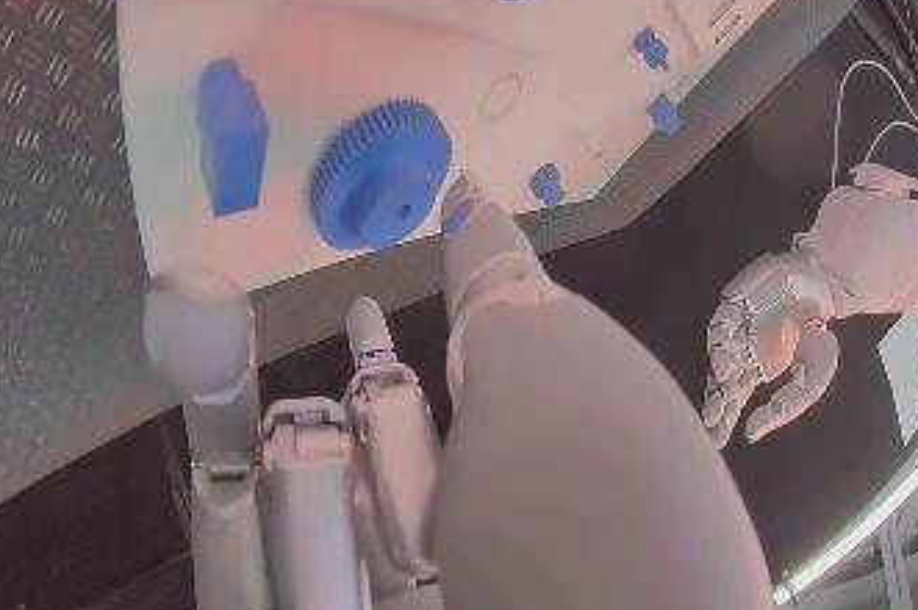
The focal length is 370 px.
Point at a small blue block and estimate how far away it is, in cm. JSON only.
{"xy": [231, 137], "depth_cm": 6.1}
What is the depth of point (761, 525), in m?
0.90
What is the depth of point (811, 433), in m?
0.82
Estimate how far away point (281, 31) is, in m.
0.07
